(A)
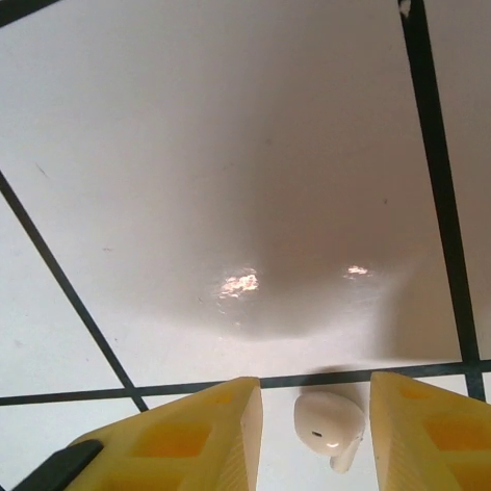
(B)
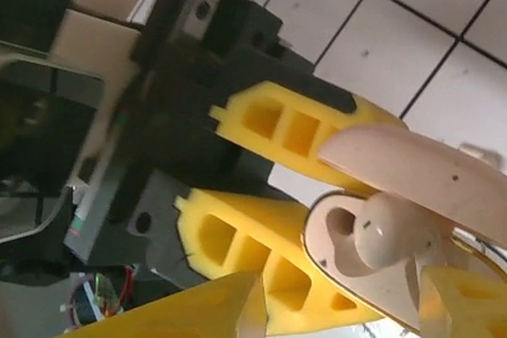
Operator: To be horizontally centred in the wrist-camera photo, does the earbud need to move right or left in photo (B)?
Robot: left
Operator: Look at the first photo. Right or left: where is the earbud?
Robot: right
